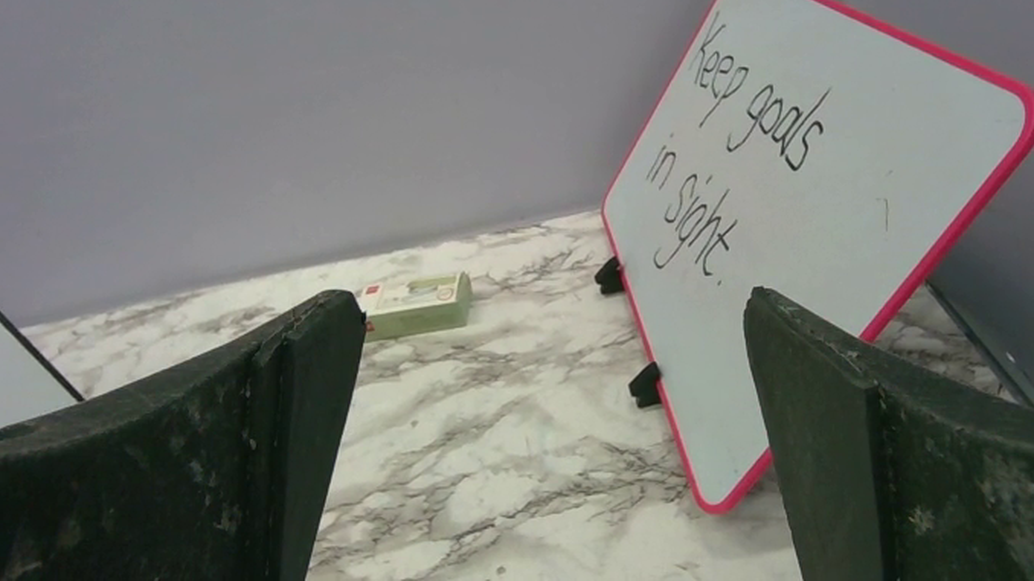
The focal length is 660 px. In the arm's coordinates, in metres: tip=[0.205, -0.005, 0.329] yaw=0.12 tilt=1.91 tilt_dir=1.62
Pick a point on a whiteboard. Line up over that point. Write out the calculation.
Whiteboard: at (833, 142)
Spot straight below the gripper: below the image
Error right in the image ~ 0.149 m
Error up in the image ~ 0.265 m
Image right, in the arm's axes = (cos(yaw), sin(yaw)) = (cos(0.12), sin(0.12)) = (0.993, 0.120)
Image up, in the arm's axes = (-sin(yaw), cos(yaw)) = (-0.120, 0.993)
Move = error right * image right + error up * image up = 0.149 * (0.993, 0.120) + 0.265 * (-0.120, 0.993) = (0.116, 0.281) m
New position = tip + move = (0.205, -0.005) + (0.116, 0.281) = (0.321, 0.276) m
Distance to move = sqrt(0.116**2 + 0.281**2) = 0.304 m
Lined up already (within 0.02 m)? 0.304 >= 0.02, so no
